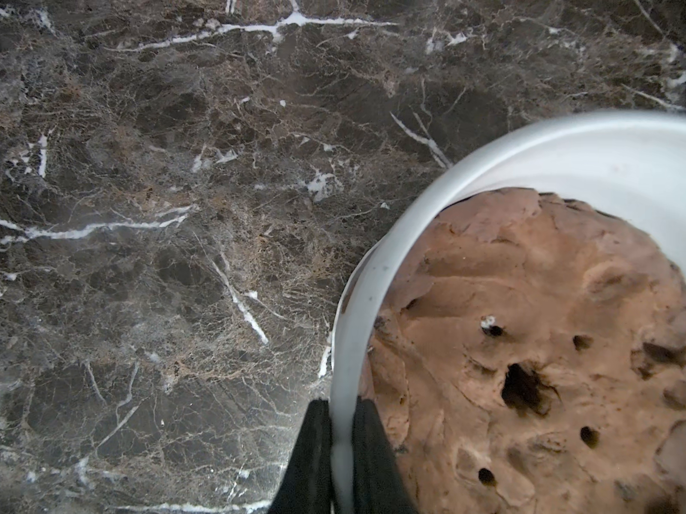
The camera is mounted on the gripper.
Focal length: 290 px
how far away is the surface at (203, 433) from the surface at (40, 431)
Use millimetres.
About 140 millimetres, straight-line.
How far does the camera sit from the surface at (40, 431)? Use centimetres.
It's 25.2 centimetres away.
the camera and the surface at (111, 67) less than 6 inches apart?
No.
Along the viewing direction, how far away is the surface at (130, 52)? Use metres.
Maybe 0.280 metres.
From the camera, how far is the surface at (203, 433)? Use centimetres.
Maybe 25.2 centimetres.
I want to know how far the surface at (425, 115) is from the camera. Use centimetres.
Looks like 27.4 centimetres.
